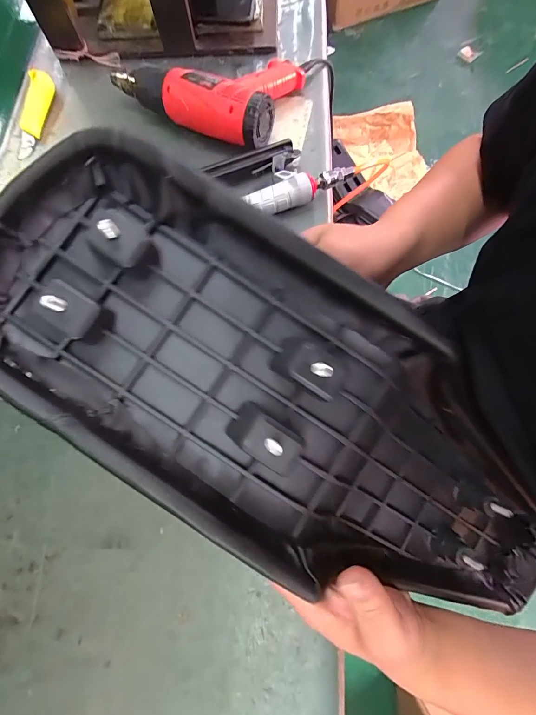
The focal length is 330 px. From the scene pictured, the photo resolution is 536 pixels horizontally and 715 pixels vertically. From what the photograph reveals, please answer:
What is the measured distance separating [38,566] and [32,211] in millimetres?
374

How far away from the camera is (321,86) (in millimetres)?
572

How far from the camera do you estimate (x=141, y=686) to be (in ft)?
1.083

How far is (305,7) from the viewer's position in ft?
2.071

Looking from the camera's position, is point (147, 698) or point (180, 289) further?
point (147, 698)

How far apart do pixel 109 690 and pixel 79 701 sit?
0.032 meters

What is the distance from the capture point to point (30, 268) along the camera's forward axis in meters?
0.208

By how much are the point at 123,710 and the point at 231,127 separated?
0.701m

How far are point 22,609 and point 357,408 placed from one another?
0.418 metres

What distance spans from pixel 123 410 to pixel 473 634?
1.035ft

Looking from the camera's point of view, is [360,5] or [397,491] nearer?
[397,491]

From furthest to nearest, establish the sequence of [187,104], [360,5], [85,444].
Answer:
[360,5]
[187,104]
[85,444]

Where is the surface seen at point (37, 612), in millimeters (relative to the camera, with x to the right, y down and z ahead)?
(-241, 267, 351)

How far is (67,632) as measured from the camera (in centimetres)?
34.7

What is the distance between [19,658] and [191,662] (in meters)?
0.177

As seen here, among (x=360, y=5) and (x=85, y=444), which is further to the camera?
(x=360, y=5)

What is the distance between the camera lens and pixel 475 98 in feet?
4.796

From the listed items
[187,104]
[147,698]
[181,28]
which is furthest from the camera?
[181,28]

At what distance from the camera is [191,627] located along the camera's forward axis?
1.113ft

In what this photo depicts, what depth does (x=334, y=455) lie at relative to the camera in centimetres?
21.0

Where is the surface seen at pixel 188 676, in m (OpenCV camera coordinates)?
(-0.078, 0.315, 0.331)

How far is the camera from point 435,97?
1.467 metres

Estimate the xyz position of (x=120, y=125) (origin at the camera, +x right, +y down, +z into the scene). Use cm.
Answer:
(-25.6, -40.4, 58.4)
